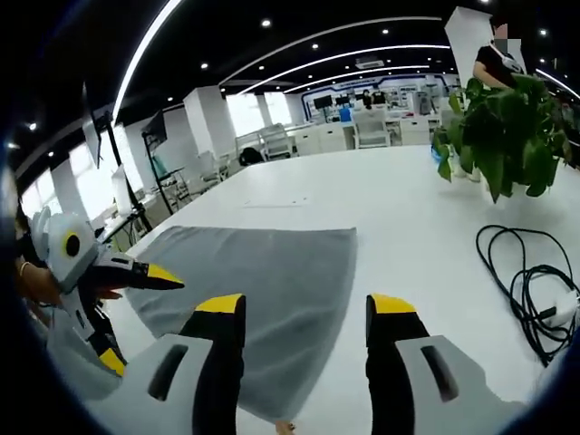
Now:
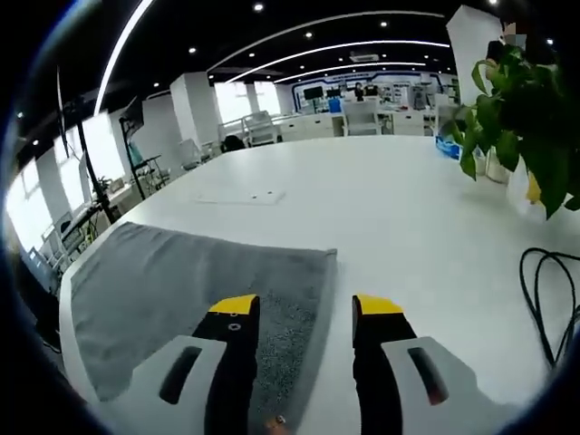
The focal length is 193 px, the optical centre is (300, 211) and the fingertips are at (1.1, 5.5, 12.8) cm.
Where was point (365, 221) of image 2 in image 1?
[374, 214]
